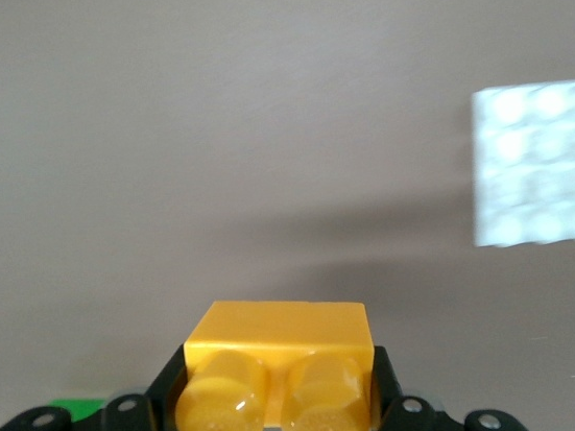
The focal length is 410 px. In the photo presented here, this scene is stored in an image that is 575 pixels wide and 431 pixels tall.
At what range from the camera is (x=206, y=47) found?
1.075 ft

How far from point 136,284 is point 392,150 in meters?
0.26

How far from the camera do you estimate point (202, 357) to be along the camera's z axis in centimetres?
14.0

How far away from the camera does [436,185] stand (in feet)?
1.08

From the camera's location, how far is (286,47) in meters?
0.32

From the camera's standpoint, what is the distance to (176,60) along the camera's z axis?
33.2cm

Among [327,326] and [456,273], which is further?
[456,273]

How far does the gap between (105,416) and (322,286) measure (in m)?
0.26

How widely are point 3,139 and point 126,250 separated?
14.2cm

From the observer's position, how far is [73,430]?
11.1cm

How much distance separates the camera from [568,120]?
300 mm

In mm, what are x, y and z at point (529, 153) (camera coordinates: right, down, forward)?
(190, -48, 306)

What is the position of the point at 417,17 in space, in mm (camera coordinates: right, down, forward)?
(102, -155, 307)

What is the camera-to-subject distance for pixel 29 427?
104 mm

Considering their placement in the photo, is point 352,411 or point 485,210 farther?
point 485,210

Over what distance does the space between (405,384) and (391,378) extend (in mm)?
272

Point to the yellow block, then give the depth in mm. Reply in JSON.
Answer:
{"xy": [279, 373], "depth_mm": 138}
